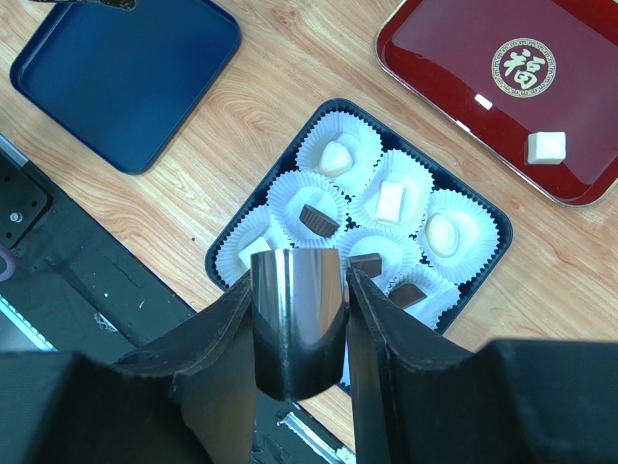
Query: Ignoring left-right and up-down, how far ahead of the fingers along the gripper's pointing direction is the white cube near (548, 142)? No need to be exact. Tell me briefly.
Result: Approximately 0.20m.
Query: What forward distance along the gripper's axis separates the fingertips from the red tray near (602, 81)? No need to be exact. Tell me briefly.
Result: 0.25m more.
Query: Looking at the image, is the white cube near (548, 142) situated on the gripper's left or right? Tell me briefly.
Result: Looks like right.
Query: Tell me the sideways distance I'd have to cover to line up with the red tray. No need to be exact. Tell me briefly.
Result: My estimate is 0.26m right.
